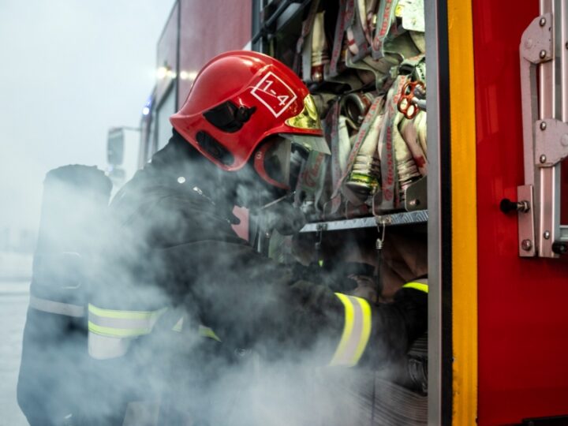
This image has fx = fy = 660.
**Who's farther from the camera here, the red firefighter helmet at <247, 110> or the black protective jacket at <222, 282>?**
The red firefighter helmet

